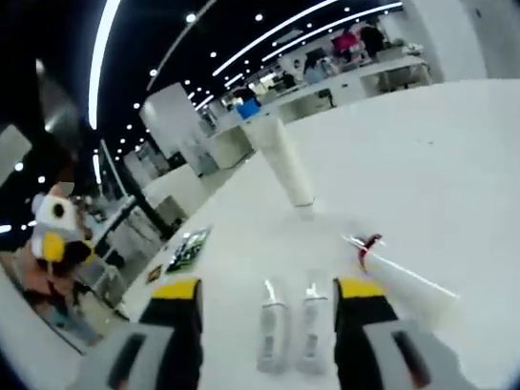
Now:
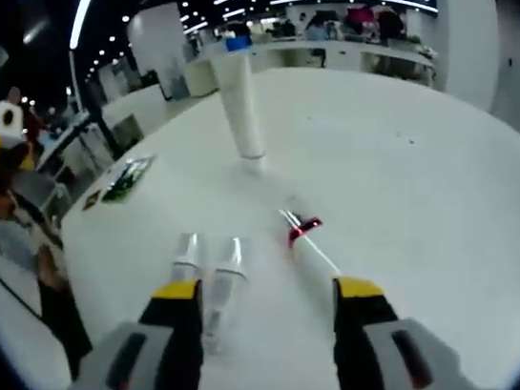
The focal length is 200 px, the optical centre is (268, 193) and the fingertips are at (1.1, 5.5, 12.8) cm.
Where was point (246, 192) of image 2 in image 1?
[306, 233]
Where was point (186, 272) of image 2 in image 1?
[275, 311]
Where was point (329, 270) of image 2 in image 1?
[407, 277]
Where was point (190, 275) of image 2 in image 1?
[279, 312]
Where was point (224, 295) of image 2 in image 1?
[313, 318]
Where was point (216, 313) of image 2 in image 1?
[313, 335]
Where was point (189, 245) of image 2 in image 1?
[268, 289]
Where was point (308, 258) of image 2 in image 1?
[384, 271]
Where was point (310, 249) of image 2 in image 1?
[380, 262]
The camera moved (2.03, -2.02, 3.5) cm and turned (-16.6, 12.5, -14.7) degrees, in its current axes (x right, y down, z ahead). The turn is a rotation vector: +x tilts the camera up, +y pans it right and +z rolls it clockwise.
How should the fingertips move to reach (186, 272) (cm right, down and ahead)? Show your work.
Same point in image 1: (275, 311)
Lens distortion: too large to triangulate
Depth: about 18.7 cm
Right of the camera: about -8.7 cm
Down from the camera: about 8.4 cm
From the fingertips = (right, down, depth) - fingertips = (-8.7, 8.4, 18.7) - (1.1, 5.5, 12.8) = (-9.8, 2.9, 5.9) cm
Would the fingertips close on that exact spot? no
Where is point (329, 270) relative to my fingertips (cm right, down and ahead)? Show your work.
Same point in image 1: (407, 277)
Lens distortion: too large to triangulate
Depth: about 17.6 cm
Right of the camera: about 5.8 cm
Down from the camera: about 7.4 cm
From the fingertips = (right, down, depth) - fingertips = (5.8, 7.4, 17.6) - (1.1, 5.5, 12.8) = (4.7, 1.9, 4.8) cm
Would the fingertips close on that exact spot? no
